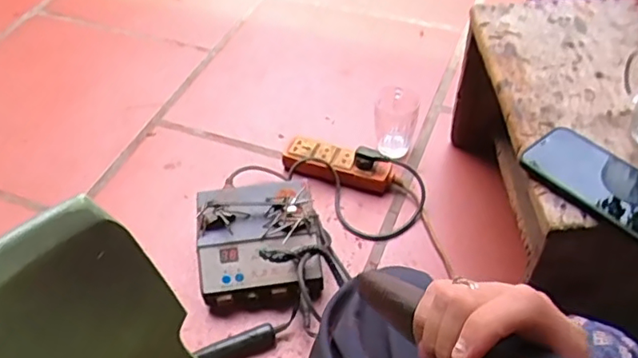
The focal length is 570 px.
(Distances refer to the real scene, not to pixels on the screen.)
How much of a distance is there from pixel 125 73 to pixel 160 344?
816 mm

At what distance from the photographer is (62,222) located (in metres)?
0.36

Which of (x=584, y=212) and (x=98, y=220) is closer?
(x=98, y=220)

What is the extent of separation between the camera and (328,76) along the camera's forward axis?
1.15m

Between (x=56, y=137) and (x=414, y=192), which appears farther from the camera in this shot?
(x=56, y=137)

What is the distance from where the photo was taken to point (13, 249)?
0.34 m

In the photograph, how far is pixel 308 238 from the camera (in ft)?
2.72

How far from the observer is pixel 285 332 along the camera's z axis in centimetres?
81.1

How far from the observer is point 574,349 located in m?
0.25

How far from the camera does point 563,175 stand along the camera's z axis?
649mm

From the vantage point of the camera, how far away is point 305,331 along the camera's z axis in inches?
31.67

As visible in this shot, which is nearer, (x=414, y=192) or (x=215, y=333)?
(x=215, y=333)

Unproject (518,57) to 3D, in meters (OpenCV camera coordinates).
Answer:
(0.256, -0.156, 0.738)

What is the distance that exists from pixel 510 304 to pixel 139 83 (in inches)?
40.15

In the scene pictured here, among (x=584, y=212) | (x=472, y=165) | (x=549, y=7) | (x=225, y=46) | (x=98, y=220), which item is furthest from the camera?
(x=225, y=46)

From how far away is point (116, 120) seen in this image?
3.568 feet

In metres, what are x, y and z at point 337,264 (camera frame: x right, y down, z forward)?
(0.028, 0.128, 0.855)

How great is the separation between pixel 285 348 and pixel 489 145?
0.50m

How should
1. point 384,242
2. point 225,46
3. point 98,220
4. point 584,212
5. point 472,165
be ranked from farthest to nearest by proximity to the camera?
point 225,46 > point 472,165 > point 384,242 > point 584,212 > point 98,220

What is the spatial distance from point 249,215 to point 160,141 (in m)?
0.32

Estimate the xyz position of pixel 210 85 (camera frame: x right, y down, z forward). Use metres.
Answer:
(-0.219, -0.188, 1.161)

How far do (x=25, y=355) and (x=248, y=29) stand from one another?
3.234 feet

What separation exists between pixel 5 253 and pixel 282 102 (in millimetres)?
809
